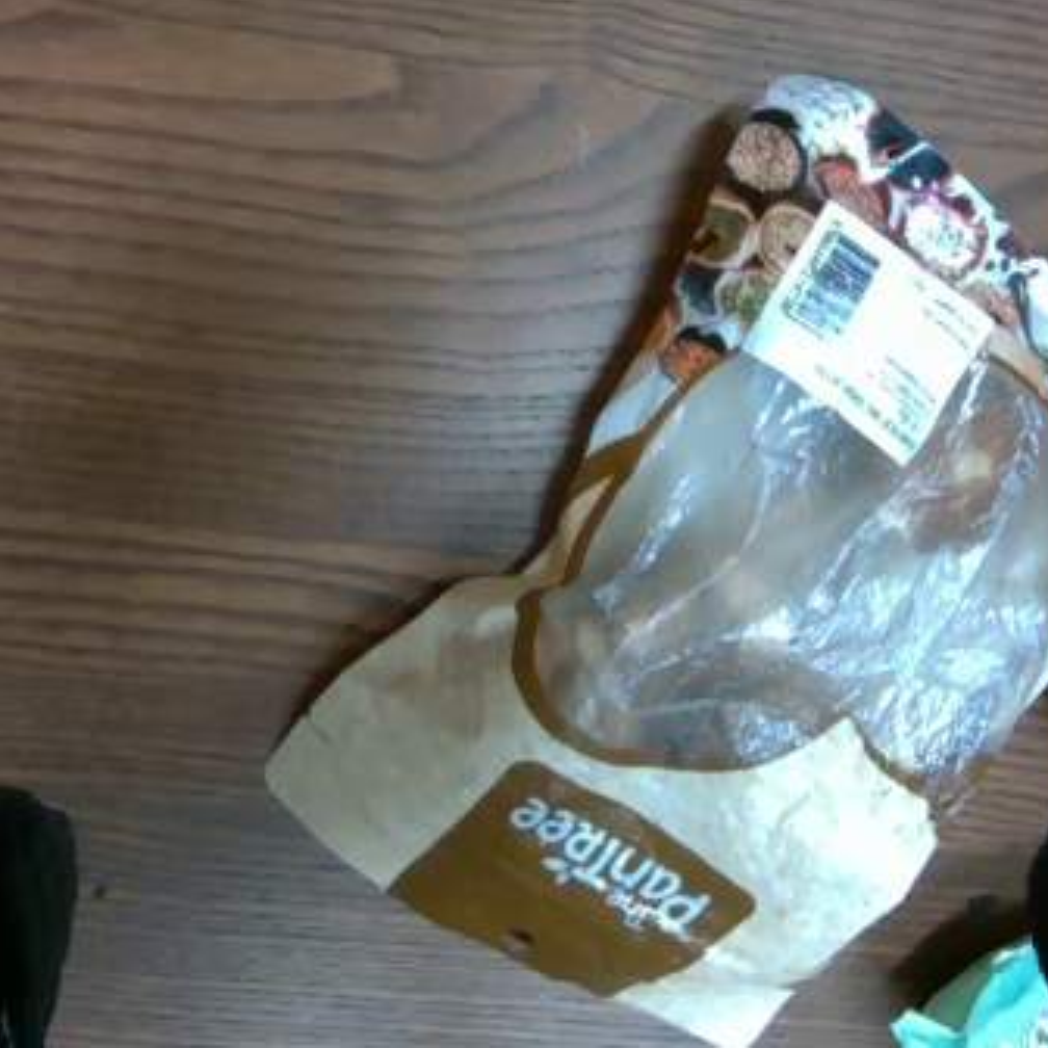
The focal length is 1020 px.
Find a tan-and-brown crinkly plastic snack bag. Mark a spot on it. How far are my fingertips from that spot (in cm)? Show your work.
Where the fingertips would meet: at (534, 848), depth ~ 9.5 cm
Tan-and-brown crinkly plastic snack bag: at (640, 762), depth ~ 22.4 cm
Ahead = object depth - fingertip depth = 22.4 - 9.5 = 12.9 cm
Right of the fingertips ~ 2.2 cm
Down from the fingertips ~ 2.6 cm
Straight-line distance = sqrt(ahead**2 + right**2 + down**2) = sqrt(12.9**2 + 2.2**2 + 2.6**2) = 13.3 cm
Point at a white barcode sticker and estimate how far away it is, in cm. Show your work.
Pixel: (868, 332)
Edges: (786, 272), (949, 392)
Size in the image = sqrt((949 - 786)**2 + (392 - 272)**2) = 202 px
Physical size ~ 4.6 cm
Distance = focal length * physical size / size in the image = 1020 * 4.6 / 202 = 23.2 cm
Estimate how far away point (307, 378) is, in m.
0.256
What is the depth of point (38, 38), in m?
0.243
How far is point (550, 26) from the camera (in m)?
0.255
